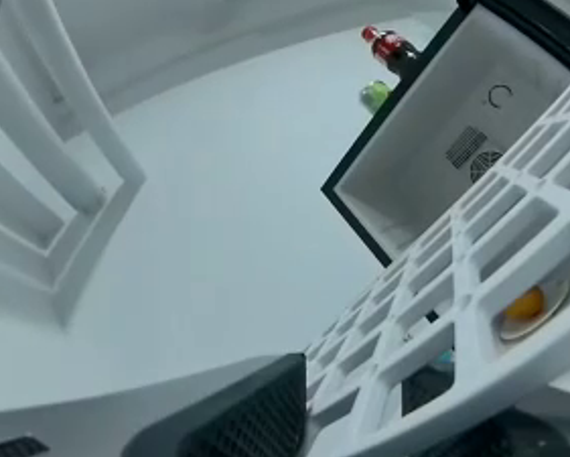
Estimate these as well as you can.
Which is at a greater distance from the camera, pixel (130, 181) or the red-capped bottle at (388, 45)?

pixel (130, 181)

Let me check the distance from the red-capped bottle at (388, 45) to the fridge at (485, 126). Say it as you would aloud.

twenty-two centimetres

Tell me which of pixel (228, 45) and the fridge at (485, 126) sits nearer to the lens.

the fridge at (485, 126)

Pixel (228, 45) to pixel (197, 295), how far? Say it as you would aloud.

one hundred sixty-nine centimetres

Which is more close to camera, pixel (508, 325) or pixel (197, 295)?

pixel (508, 325)

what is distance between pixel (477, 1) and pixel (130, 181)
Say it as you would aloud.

one hundred thirty-nine centimetres

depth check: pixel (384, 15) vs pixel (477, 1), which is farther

pixel (384, 15)

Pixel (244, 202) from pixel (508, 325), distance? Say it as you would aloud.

one hundred one centimetres

